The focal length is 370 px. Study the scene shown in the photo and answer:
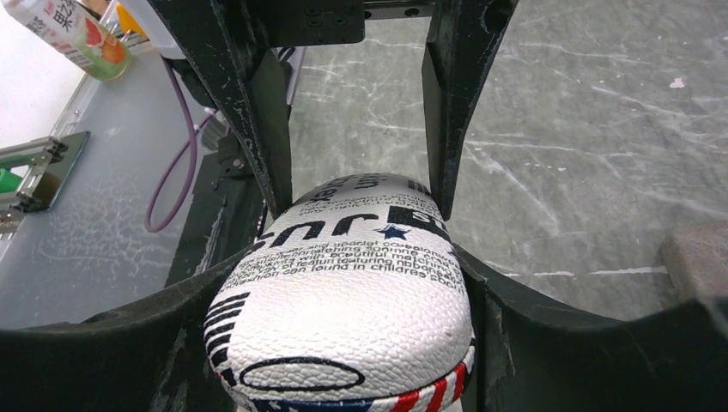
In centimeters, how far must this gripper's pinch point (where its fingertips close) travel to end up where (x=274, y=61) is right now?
8.4

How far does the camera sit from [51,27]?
63.1 cm

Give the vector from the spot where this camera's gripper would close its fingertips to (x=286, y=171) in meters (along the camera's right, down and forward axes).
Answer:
(-0.029, -0.032, 0.003)

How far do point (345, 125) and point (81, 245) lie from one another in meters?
0.433

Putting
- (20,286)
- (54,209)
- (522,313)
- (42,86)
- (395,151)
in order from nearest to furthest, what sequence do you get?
(522,313), (395,151), (20,286), (54,209), (42,86)

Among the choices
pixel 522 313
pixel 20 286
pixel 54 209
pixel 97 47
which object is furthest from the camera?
pixel 97 47

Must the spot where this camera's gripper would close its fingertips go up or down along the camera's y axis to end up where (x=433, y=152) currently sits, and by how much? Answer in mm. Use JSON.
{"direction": "up", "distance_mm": 38}

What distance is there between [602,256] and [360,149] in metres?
0.270

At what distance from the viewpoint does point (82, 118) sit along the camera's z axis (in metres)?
0.731

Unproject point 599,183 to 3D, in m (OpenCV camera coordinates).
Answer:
(0.204, -0.019, 0.330)

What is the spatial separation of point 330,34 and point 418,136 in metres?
0.279

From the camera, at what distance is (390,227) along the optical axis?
10.1cm

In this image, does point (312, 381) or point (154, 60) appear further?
point (154, 60)

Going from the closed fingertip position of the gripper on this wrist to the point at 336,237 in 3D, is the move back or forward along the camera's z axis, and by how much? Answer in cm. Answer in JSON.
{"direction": "back", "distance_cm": 5.2}

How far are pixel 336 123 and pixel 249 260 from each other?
0.402m

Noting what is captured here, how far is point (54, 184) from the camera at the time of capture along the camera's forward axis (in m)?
0.638

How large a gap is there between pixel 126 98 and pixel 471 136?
0.667 m

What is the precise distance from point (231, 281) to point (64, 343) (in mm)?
43

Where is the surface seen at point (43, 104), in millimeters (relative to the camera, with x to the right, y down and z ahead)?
(-678, -207, 763)

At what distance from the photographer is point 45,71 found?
0.764 metres

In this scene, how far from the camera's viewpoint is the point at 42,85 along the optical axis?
76.0cm

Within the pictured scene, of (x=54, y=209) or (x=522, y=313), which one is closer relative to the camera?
(x=522, y=313)

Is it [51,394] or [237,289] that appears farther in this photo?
[237,289]

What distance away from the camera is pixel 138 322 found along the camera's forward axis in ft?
0.225

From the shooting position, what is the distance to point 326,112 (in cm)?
49.8

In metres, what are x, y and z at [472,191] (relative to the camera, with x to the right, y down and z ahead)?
(0.101, -0.012, 0.370)

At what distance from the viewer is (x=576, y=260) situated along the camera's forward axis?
30.8 centimetres
